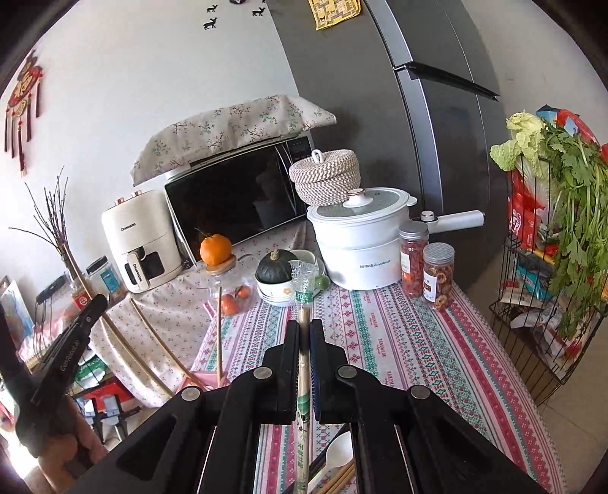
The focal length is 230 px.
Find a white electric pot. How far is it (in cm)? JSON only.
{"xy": [357, 232], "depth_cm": 42.5}
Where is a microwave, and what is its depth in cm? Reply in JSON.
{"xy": [237, 194], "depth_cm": 61.7}
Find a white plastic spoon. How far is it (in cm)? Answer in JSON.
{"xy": [338, 455], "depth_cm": 22.5}
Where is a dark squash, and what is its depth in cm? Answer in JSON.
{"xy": [273, 268], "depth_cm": 51.6}
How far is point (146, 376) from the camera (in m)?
0.588
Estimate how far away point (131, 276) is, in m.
0.583
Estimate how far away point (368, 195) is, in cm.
52.7
